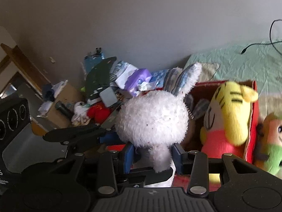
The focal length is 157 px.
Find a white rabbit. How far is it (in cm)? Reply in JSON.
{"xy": [151, 121], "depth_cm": 13.3}
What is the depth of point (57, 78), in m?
1.781
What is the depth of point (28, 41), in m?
1.378
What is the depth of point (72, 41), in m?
1.030
